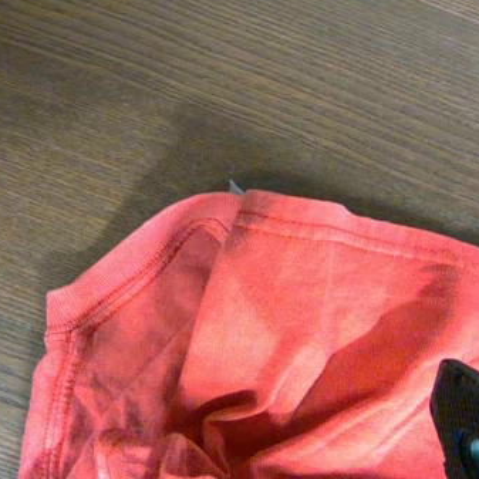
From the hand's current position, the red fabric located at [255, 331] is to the right.
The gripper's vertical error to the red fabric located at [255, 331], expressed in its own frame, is 5 centimeters down.
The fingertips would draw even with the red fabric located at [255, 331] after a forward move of 8 centimeters.
